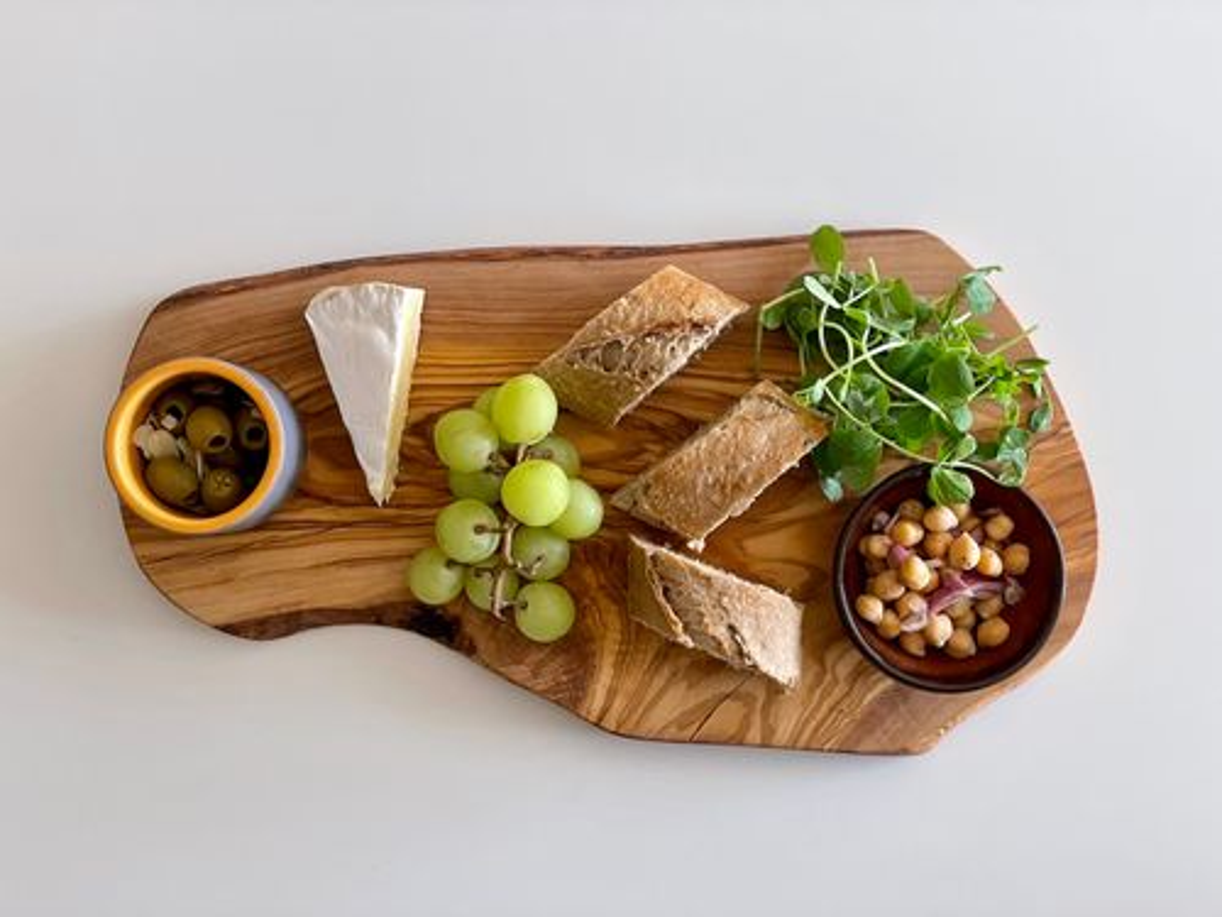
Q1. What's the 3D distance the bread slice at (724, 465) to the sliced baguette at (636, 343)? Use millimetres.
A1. 55mm

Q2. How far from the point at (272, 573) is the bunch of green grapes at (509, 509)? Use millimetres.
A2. 104mm

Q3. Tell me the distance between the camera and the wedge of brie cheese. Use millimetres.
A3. 664mm

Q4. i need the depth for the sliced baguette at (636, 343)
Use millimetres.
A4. 658mm

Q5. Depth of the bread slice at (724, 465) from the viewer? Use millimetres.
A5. 657mm

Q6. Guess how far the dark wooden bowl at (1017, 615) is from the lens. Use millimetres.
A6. 674mm

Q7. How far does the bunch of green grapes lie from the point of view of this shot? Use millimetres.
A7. 652mm

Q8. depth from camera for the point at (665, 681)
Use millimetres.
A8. 687mm

